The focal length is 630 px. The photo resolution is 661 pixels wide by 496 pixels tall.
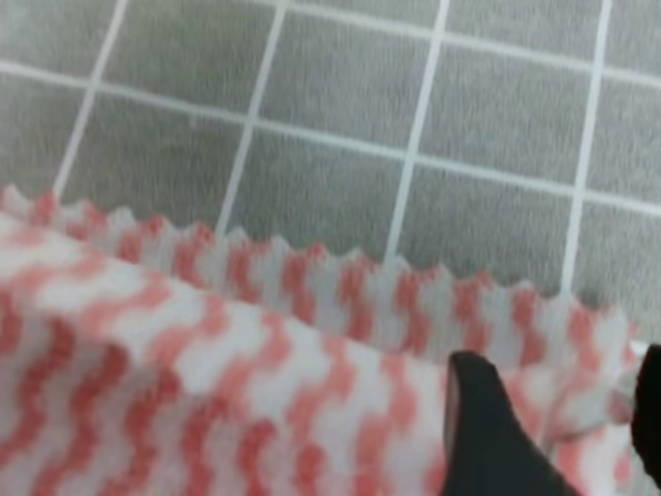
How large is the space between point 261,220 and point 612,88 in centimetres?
12.5

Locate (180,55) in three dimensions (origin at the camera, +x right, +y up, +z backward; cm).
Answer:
(-4.5, 6.9, -20.6)

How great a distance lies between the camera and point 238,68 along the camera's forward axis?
20.5 cm

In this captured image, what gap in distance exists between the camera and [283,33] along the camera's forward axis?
211 millimetres

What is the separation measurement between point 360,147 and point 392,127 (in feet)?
0.043

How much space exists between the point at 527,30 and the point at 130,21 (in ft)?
0.437

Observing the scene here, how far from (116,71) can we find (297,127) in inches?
2.41

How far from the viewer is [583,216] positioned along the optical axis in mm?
196

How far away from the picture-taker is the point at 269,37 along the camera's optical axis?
0.690ft

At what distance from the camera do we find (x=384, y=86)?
208 millimetres

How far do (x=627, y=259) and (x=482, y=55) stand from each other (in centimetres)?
8.2

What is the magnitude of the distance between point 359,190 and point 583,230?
6.9 cm

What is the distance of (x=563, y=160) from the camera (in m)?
0.202

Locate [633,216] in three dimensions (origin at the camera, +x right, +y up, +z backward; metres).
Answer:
(0.096, 0.015, -0.194)

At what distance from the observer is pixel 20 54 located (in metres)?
0.204

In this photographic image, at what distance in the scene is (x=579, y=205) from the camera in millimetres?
197

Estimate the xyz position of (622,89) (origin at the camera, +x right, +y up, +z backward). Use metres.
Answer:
(0.101, 0.059, -0.210)

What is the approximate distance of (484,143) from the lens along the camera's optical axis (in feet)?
0.668
